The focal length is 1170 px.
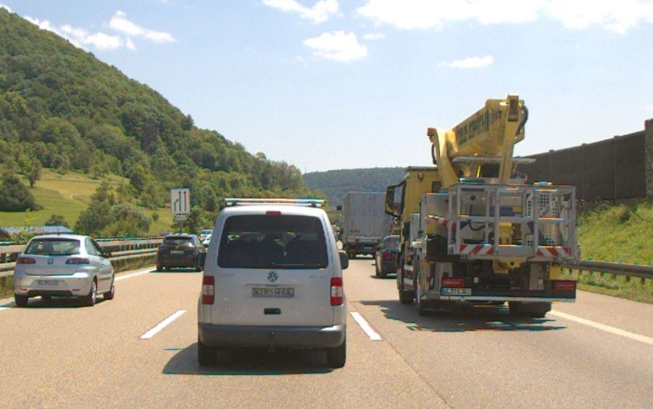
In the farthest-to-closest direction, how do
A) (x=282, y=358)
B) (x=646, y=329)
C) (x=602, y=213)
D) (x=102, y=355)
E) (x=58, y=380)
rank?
(x=602, y=213)
(x=646, y=329)
(x=102, y=355)
(x=282, y=358)
(x=58, y=380)

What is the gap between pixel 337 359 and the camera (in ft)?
43.0

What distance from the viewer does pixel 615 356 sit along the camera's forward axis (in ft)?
48.0

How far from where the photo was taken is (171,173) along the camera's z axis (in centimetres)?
7686

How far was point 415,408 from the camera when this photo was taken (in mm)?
10197

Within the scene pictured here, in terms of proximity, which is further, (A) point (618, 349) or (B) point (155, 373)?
(A) point (618, 349)

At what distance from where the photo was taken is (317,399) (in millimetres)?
10576

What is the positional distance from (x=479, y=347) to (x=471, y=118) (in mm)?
7358

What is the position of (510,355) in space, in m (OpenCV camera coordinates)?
(2.32, 1.82, 14.75)

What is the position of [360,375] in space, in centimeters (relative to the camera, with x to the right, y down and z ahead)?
(36, 176, 1254)

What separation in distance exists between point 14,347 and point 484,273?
8.78m

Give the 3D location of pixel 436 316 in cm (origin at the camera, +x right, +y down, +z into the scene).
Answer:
(203, 196, 2155)

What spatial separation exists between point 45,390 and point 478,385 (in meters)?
4.29

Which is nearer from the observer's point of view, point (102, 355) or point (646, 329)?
point (102, 355)

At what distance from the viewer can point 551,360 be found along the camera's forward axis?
14.3 metres

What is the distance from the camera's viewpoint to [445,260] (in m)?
21.2

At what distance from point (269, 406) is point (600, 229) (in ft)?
137

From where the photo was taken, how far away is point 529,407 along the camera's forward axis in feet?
34.0

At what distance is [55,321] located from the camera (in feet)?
64.8

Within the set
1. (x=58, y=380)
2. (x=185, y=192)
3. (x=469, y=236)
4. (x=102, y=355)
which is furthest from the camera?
(x=185, y=192)

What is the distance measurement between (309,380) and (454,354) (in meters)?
3.24

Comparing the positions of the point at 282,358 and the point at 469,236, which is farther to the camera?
the point at 469,236

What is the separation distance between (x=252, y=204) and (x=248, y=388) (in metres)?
3.61
